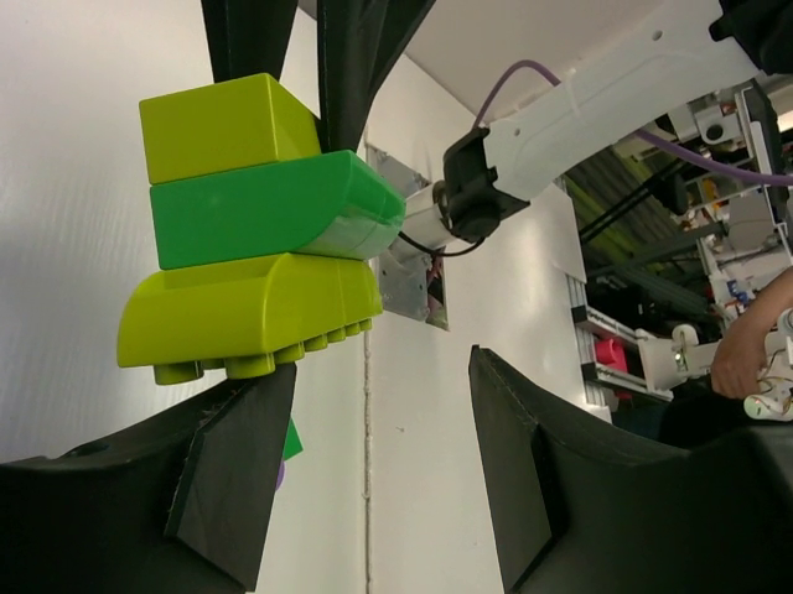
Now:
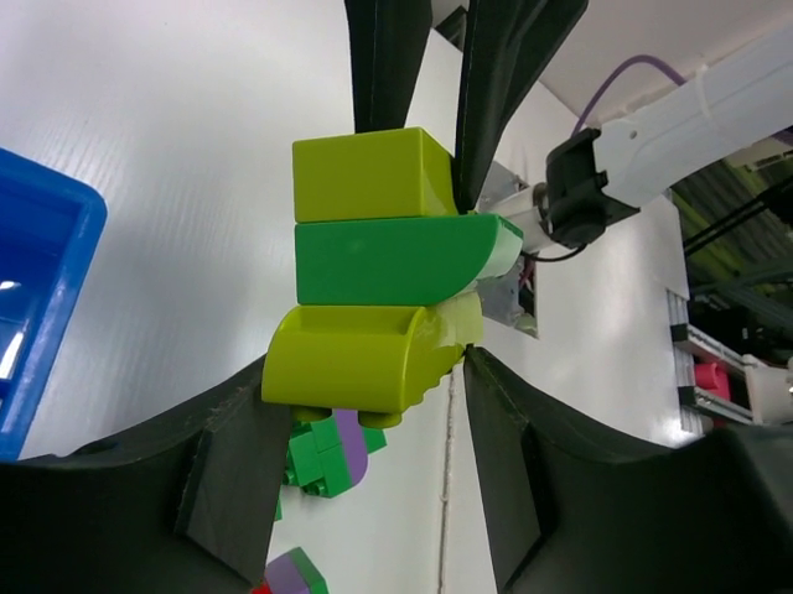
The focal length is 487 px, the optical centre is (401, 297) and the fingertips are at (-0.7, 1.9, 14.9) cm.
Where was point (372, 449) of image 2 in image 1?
[290, 454]
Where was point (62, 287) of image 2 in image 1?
out of view
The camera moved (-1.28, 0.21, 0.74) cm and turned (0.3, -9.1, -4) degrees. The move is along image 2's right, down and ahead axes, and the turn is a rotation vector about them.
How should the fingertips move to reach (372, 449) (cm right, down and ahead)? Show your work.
Match in image 1: (290, 454)
Lens distortion: small, but the parallax is too slight for a reliable depth
Depth by eye ~ 35.8 cm
Right of the camera = (x - centre x) * depth / focal length = (372 - 401) * 35.8 / 487 = -2.1 cm
Down from the camera = (y - centre y) * depth / focal length = (449 - 297) * 35.8 / 487 = 11.2 cm
From the fingertips = (right, down, depth) - fingertips = (-2.1, 11.2, 35.8) - (-0.7, 1.9, 14.9) = (-1.4, 9.3, 20.9) cm
Is that point where the fingertips would close? no
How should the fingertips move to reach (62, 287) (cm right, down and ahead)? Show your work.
Match in image 1: out of view, so can't triangulate
Depth by eye ~ 20.9 cm
Right of the camera ~ -14.7 cm
Down from the camera ~ -0.4 cm
From the fingertips = (right, down, depth) - fingertips = (-14.7, -0.4, 20.9) - (-0.7, 1.9, 14.9) = (-14.0, -2.3, 6.0) cm
Is that point where the fingertips would close? no
